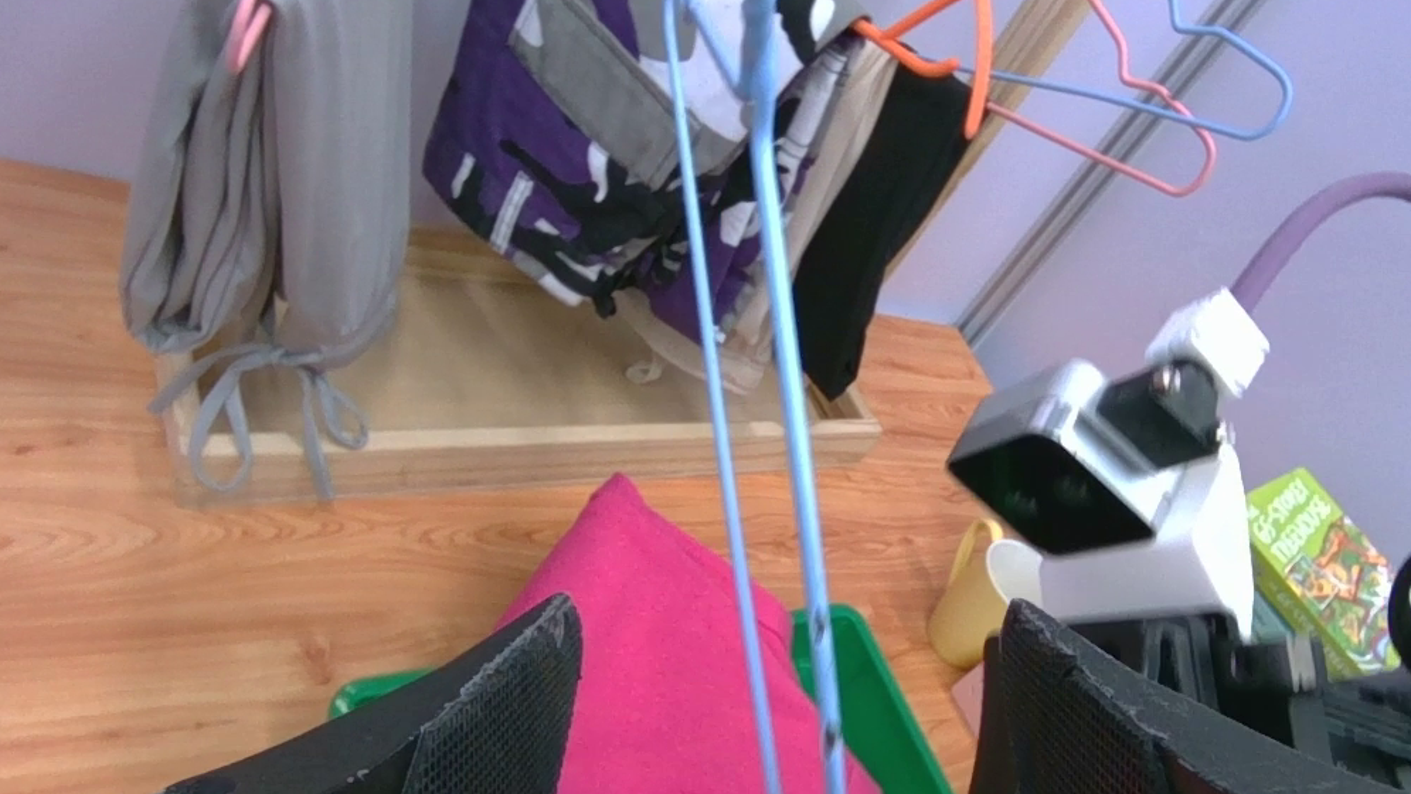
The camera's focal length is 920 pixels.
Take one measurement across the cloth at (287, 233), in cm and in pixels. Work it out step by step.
True span ~ 15.2 cm
Endpoints: (128, 218), (405, 244)
Span in pixels = sqrt((405 - 128)**2 + (244 - 218)**2) = 278 px
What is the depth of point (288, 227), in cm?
45.0
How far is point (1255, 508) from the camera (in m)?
0.730
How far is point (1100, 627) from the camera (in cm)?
20.9
